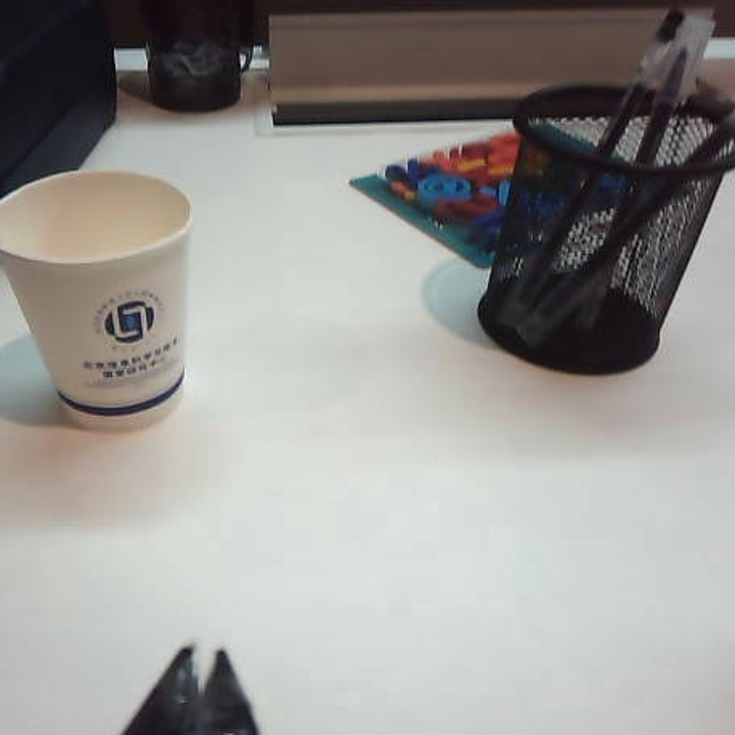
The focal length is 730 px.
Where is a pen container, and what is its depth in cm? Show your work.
Location: (596, 241)
Edges: (586, 373), (635, 111)
Size in pixels = √((635 - 586)² + (373 - 111)²) = 267 px
True size ≈ 11.4 cm
Depth = focal length · true size / size in pixels = 730 · 11.4 / 267 = 31.2 cm
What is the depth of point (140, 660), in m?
0.224
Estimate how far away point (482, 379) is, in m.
0.326
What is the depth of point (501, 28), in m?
0.604
